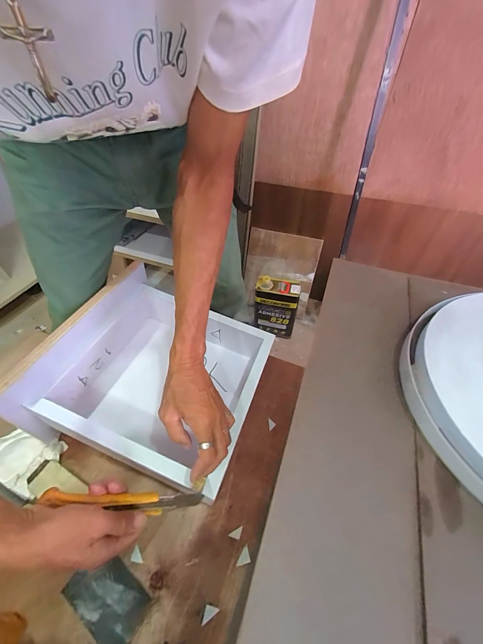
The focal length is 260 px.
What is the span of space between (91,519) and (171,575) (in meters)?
0.197

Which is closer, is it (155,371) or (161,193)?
(161,193)

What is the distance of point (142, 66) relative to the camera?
0.188 m

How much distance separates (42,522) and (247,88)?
446 millimetres

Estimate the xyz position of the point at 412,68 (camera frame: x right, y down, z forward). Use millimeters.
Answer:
(431, -641, 640)

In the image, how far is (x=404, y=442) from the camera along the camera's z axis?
0.818ft

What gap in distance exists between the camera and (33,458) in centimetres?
49.2

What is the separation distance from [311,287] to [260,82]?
40.56 inches

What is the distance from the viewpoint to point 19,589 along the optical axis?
37.7 centimetres

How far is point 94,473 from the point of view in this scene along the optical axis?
1.558ft

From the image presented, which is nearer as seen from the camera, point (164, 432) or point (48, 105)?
point (48, 105)

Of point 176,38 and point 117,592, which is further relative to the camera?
point 117,592

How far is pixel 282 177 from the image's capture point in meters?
0.968

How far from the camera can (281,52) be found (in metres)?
0.215

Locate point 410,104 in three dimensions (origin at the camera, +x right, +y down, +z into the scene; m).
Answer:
(0.463, -0.595, 0.696)

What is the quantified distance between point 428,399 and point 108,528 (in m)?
0.365

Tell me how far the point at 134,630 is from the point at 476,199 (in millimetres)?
1322

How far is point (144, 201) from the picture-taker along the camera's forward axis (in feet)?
1.593

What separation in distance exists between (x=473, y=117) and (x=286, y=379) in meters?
0.855

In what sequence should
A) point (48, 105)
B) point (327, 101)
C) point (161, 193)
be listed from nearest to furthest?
1. point (48, 105)
2. point (161, 193)
3. point (327, 101)

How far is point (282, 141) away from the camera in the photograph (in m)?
0.885

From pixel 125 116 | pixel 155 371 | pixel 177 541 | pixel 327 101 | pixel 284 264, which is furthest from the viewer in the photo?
pixel 284 264

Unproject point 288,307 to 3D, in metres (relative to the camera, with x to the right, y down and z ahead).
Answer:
(0.187, -0.060, 1.029)
